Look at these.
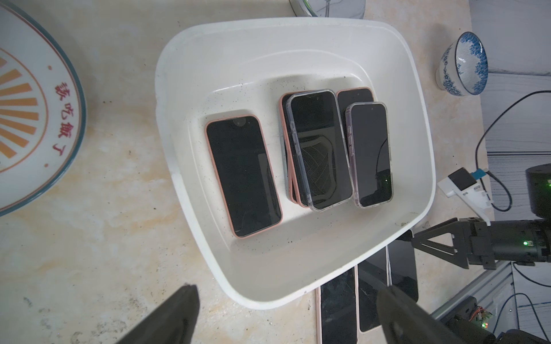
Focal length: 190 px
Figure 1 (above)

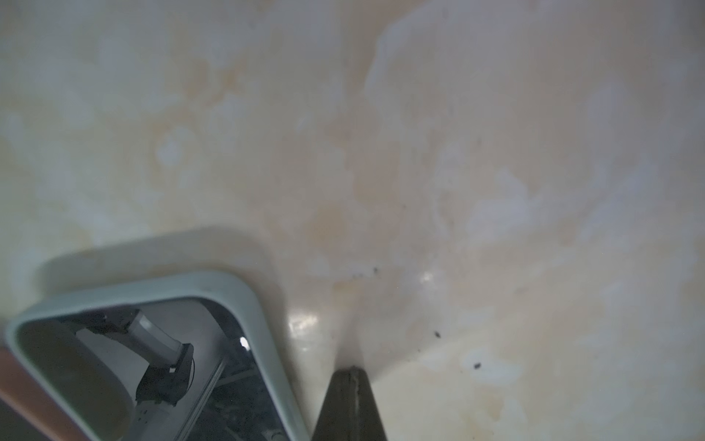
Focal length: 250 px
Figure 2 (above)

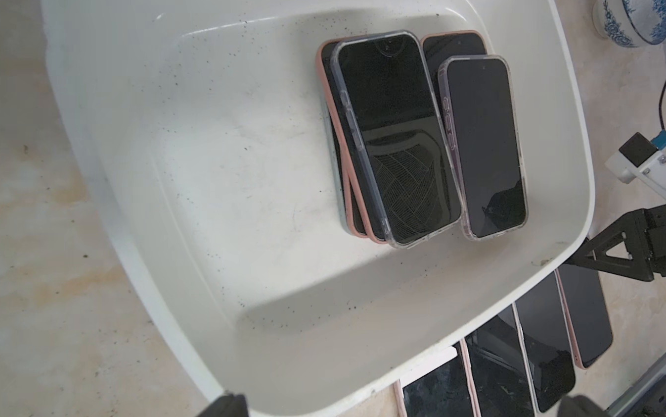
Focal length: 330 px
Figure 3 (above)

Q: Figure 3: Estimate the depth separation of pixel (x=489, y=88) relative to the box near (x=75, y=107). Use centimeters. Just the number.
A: 11.2
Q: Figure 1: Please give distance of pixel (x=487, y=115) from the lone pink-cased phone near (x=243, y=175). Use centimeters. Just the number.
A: 69.1
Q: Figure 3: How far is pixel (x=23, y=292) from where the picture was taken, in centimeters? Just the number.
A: 22.3
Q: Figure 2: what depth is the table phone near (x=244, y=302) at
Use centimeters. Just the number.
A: 8.0
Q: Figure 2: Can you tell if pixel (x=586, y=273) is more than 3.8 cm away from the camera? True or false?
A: True
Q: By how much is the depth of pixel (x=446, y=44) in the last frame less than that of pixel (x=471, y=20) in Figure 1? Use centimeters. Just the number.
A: 22.2
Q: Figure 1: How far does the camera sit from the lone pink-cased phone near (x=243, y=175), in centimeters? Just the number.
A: 25.5
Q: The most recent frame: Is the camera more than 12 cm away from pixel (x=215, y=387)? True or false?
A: True
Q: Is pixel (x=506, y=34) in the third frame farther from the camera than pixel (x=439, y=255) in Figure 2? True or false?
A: True
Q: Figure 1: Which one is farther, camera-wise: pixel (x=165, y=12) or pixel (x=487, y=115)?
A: pixel (x=487, y=115)
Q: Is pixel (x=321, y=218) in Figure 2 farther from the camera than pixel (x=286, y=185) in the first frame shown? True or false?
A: False
